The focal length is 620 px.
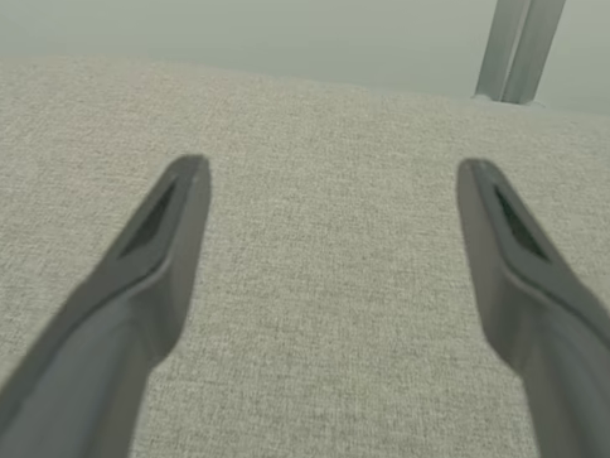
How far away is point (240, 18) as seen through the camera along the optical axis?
2.413 ft

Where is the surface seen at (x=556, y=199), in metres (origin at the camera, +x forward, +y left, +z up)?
(0.349, -0.144, 0.017)

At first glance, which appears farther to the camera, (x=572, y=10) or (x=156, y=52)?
(x=156, y=52)

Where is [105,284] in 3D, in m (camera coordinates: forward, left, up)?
(0.079, 0.025, -0.007)

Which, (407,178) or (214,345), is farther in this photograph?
(407,178)

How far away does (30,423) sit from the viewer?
0.064 meters

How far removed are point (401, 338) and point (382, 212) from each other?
0.082 metres

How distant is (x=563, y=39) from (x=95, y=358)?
0.766 metres

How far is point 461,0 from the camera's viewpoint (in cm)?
69.8

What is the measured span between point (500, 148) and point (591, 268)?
4.59 inches

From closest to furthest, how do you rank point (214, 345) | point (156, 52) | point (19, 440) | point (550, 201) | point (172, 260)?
point (19, 440), point (172, 260), point (214, 345), point (550, 201), point (156, 52)

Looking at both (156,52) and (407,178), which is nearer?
(407,178)

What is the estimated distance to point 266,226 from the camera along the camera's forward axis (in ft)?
1.016

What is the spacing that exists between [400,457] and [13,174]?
0.246m

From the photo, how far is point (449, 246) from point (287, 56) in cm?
51.7

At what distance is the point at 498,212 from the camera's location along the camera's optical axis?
95 millimetres

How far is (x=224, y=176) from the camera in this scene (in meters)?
0.341

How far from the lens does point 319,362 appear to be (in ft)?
0.824

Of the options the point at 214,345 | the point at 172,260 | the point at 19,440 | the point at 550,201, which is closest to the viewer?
the point at 19,440

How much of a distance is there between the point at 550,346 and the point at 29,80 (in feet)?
1.442

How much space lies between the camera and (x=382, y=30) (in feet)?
2.393

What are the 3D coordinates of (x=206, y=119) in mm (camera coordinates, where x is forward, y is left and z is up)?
(393, 64, 72)

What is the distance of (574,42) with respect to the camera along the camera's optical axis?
0.714 meters
